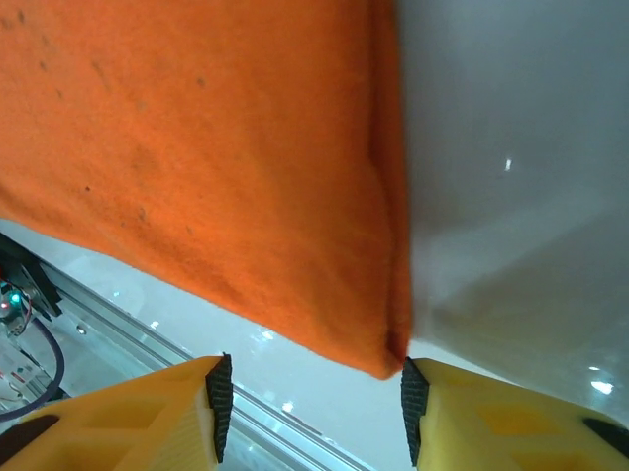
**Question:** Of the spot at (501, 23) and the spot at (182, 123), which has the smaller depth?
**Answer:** The spot at (501, 23)

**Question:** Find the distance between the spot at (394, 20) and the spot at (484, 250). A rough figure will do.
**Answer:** About 45mm

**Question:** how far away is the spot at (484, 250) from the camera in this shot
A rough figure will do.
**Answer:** About 77mm

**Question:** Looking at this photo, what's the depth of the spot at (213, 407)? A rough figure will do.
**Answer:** About 79mm

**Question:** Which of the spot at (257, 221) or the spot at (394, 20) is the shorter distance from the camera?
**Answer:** The spot at (394, 20)

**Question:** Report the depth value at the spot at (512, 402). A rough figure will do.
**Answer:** About 70mm

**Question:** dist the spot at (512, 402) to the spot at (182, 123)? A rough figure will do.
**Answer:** About 96mm

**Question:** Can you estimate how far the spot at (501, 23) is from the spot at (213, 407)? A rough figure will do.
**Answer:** About 83mm

